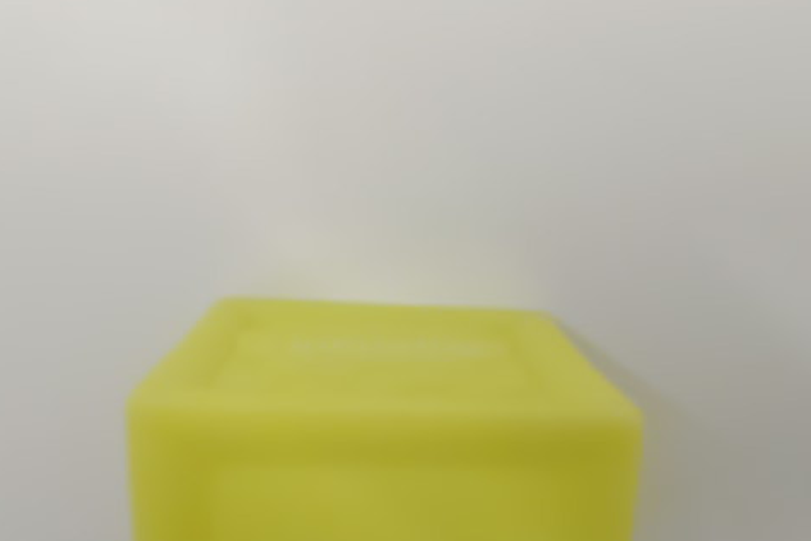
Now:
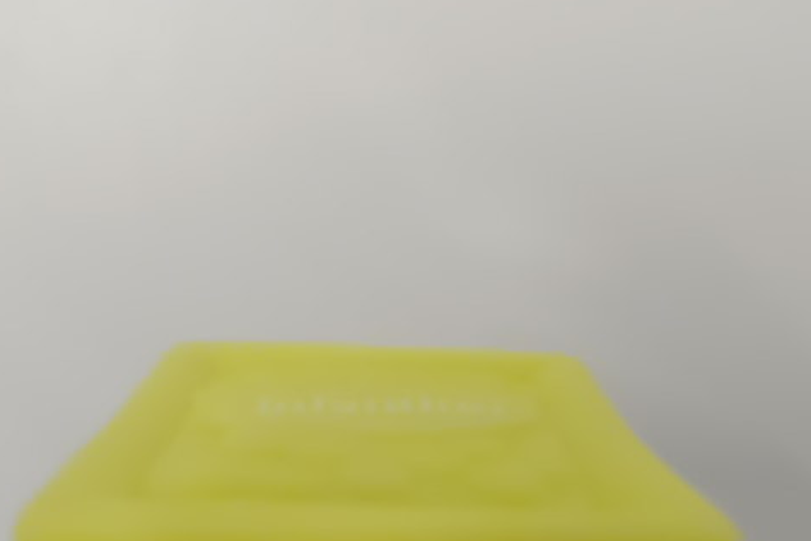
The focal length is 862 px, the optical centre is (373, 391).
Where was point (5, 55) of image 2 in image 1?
out of view
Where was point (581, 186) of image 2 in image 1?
[746, 212]
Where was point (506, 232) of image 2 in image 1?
[609, 293]
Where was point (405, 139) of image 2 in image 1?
[431, 128]
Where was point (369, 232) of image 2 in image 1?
[367, 294]
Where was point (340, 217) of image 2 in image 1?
[316, 268]
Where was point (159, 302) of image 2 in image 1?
[3, 415]
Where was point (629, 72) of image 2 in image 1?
out of view
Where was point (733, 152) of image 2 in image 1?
out of view
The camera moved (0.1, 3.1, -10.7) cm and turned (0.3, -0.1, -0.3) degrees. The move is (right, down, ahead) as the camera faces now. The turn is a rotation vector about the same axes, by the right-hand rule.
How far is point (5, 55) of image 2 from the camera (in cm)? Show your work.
Match in image 1: out of view, so can't triangulate
Estimated depth ≈ 23.7 cm
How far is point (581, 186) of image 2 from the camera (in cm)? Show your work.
Match in image 1: (746, 212)
Lens distortion: small
Corrected for the turn = (746, 212) rotated by (-0.3, 0.1, 0.3) degrees = (748, 219)
Shift in x = 748 − 581 = 167 px
Pixels from centre = 748 − 373 = 375 px
Depth = (focal length × move right − pixels from centre × move ahead) / shift = (862 × 0.1 − 375 × (-10.7)) / 167 = (86.2 − (-4012.5)) / 167 = 4098.7 / 167 = 24.5 cm
